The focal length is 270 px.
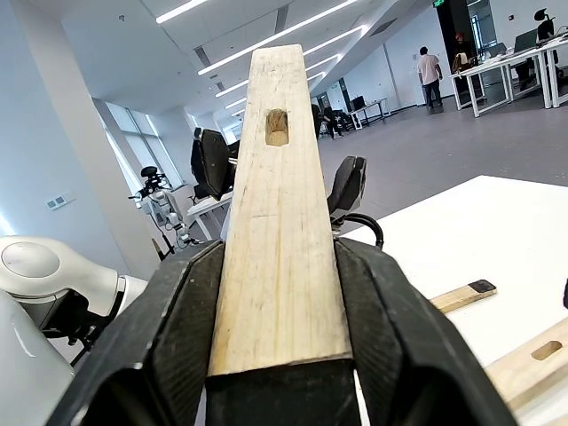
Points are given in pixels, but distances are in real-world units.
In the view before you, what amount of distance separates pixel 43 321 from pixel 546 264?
2.042 ft

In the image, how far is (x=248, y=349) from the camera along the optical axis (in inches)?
2.91

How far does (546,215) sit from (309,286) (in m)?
0.597

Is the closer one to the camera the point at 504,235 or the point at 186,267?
the point at 186,267

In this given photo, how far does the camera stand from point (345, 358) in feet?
0.234

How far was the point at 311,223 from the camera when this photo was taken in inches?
3.96

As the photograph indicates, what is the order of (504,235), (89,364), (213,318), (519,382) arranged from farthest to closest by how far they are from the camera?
(504,235), (519,382), (213,318), (89,364)

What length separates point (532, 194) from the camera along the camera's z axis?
0.540 m

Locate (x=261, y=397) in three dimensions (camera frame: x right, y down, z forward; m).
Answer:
(-0.005, 0.043, 0.069)

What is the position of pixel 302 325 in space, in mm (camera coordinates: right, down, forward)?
(6, 28, 77)

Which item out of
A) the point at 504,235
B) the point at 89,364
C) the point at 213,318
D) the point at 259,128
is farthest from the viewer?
the point at 504,235

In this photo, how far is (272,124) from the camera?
0.133 m

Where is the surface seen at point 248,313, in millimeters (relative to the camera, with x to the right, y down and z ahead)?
(-10, 25, 80)

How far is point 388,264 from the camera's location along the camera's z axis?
2.81 inches

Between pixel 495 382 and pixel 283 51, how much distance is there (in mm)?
340

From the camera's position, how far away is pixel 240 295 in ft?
0.275

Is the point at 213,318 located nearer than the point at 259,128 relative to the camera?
Yes

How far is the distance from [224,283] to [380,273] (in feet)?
0.155

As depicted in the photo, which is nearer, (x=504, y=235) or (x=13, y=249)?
(x=13, y=249)

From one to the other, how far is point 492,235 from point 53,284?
64.9cm

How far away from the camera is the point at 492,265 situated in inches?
16.45

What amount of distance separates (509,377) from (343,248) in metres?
0.292

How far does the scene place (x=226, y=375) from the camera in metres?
0.071
